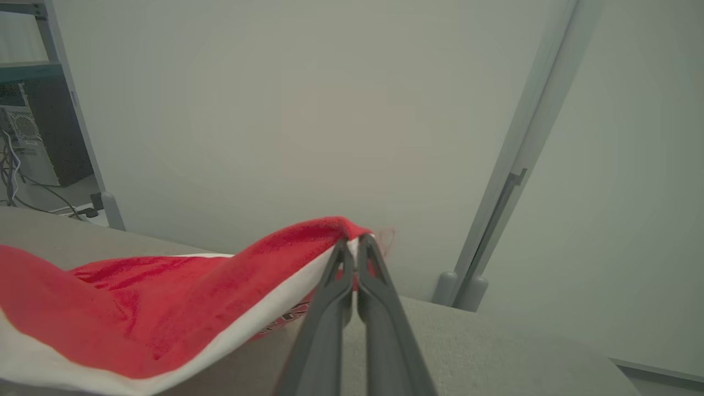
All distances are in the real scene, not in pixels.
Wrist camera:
straight-line distance the spot at (50, 175) to the spot at (166, 93) = 117.4 cm.
the spot at (166, 93) depth = 47.9 cm.
camera range to the spot at (136, 19) = 42.5 cm.
